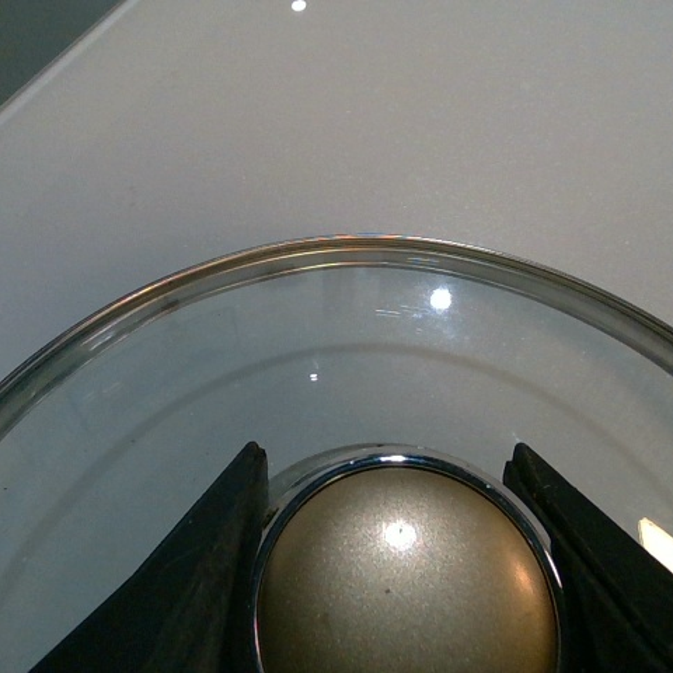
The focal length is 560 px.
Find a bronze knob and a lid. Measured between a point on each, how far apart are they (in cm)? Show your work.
Bronze knob: pixel (404, 575), depth ≈ 7.4 cm
Lid: pixel (363, 338), depth ≈ 19.5 cm
Gap across the image ≈ 3.3 cm
Depth gap = 19.5 - 7.4 = 12.1 cm
Straight-line distance = √(gap across the image² + depth gap²) = √(3.3² + 12.1²) = 12.5 cm
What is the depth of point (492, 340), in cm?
19.0
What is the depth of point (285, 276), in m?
0.191
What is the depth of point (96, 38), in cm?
30.8
